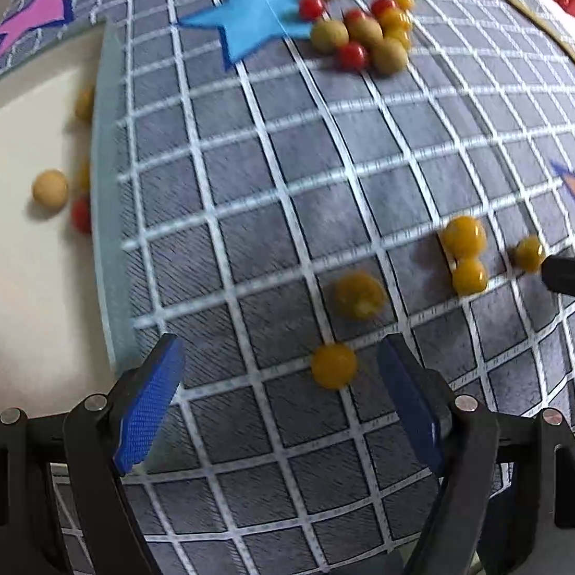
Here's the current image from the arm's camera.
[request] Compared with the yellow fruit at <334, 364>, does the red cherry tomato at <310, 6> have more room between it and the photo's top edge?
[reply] no
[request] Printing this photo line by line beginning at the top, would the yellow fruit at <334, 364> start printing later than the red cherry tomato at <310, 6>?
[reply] yes
